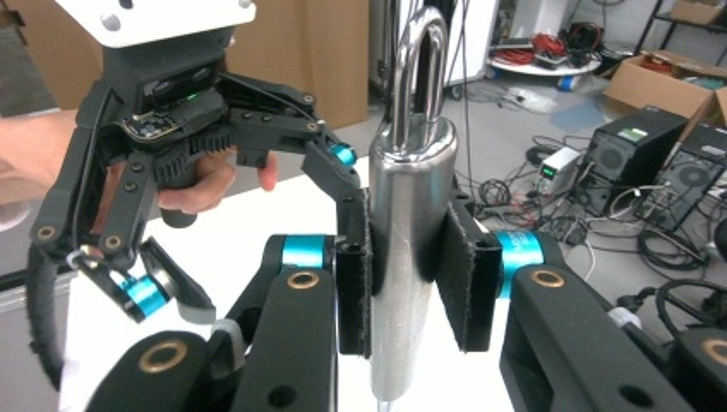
(1) Which of pixel (688, 174) and pixel (384, 229) is at the greater distance from the camera?
A. pixel (384, 229) B. pixel (688, 174)
Solution: B
(2) What's the distance to pixel (450, 88) from the camera position?
A. 2.5 m B. 1.2 m
Solution: A
(3) is the camera less than 3 m away from pixel (676, 315)
A. No B. Yes
Solution: B
(4) Could you figure out which of pixel (674, 222) and pixel (340, 59) is farther away?
A. pixel (340, 59) B. pixel (674, 222)
Solution: A
(5) distance from camera to pixel (484, 83)?
A. 5.8 m B. 2.6 m C. 1.2 m
Solution: B
(6) Checking: how far is pixel (384, 229) from pixel (340, 59)?
A. 2.0 m B. 3.2 m C. 1.2 m
Solution: A
